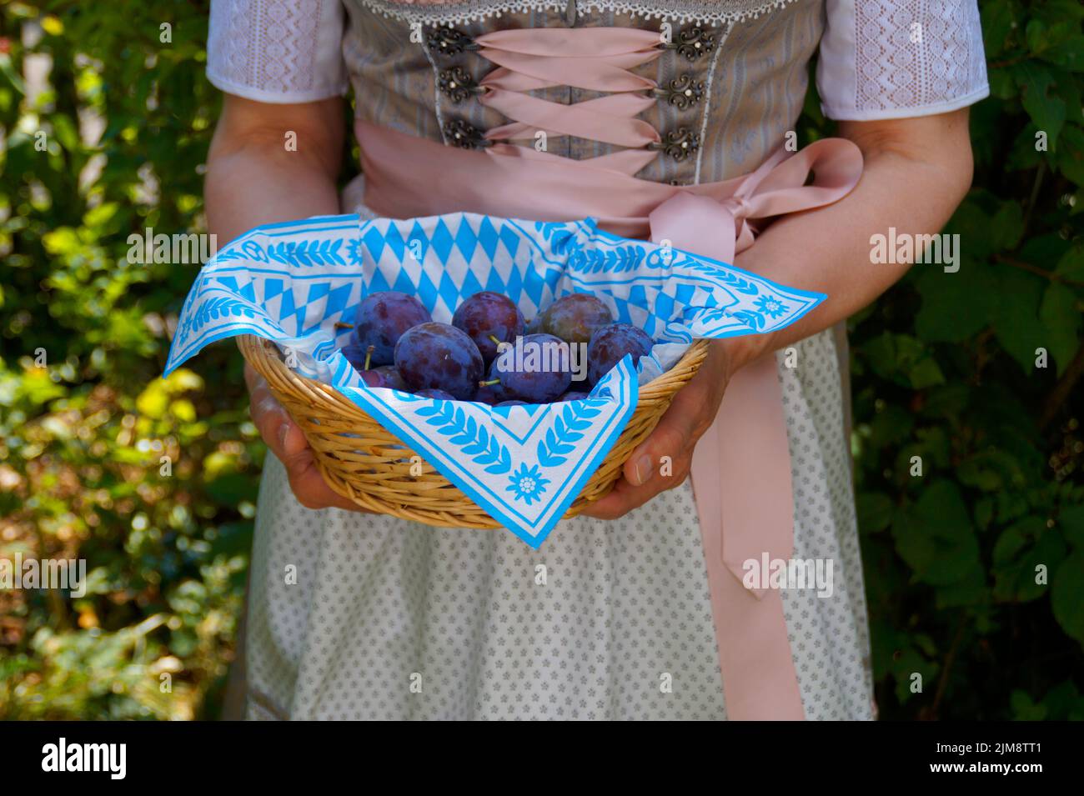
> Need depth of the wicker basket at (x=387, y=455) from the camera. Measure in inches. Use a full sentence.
The wicker basket at (x=387, y=455) lies at roughly 35.8 inches from the camera.
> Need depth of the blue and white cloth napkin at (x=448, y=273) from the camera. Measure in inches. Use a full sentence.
The blue and white cloth napkin at (x=448, y=273) lies at roughly 41.3 inches from the camera.
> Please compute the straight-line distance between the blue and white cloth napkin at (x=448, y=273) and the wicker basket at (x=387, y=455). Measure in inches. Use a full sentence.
The wicker basket at (x=387, y=455) lies at a distance from the blue and white cloth napkin at (x=448, y=273) of about 6.9 inches.
